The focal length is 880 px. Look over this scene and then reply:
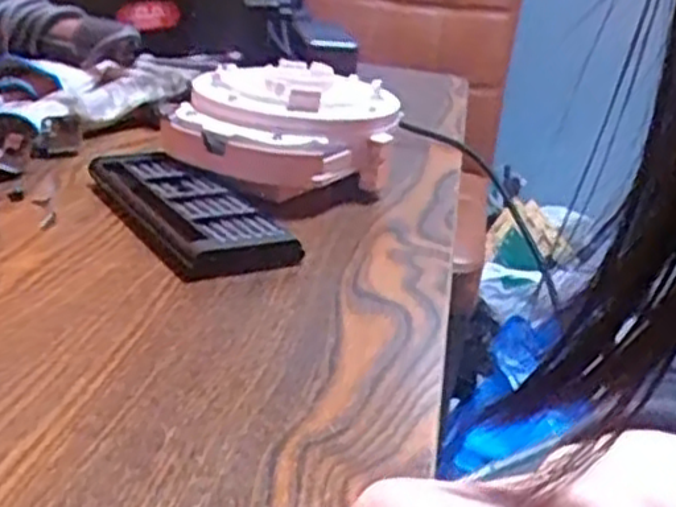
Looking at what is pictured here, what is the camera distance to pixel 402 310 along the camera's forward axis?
42.6cm

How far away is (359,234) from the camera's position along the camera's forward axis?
518mm

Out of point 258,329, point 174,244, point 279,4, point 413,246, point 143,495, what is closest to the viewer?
point 143,495

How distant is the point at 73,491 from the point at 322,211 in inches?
11.19

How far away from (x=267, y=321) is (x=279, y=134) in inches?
6.12

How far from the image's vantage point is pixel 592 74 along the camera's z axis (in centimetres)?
167.7

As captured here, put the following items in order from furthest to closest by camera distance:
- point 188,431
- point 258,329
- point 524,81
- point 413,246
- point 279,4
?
point 524,81
point 279,4
point 413,246
point 258,329
point 188,431

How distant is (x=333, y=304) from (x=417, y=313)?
0.136ft

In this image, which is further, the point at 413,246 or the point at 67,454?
the point at 413,246

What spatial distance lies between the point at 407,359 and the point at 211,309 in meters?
0.10

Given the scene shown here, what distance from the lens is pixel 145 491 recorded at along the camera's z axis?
0.28 metres

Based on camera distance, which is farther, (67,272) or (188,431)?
(67,272)

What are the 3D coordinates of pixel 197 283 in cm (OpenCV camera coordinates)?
(-7.0, 1.5, 43.2)

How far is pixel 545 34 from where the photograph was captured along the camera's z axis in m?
1.71

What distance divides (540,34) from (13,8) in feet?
4.04

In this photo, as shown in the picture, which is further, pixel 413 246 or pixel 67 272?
pixel 413 246

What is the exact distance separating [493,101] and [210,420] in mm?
1226

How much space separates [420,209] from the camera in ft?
1.86

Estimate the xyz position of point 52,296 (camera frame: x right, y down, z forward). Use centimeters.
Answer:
(-13.4, 2.0, 40.9)

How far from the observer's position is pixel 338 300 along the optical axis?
43.4 cm

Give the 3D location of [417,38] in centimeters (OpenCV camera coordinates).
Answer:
(12.3, -33.2, 135.8)

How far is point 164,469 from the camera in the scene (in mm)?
297

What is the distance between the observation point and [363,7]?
1.31 m
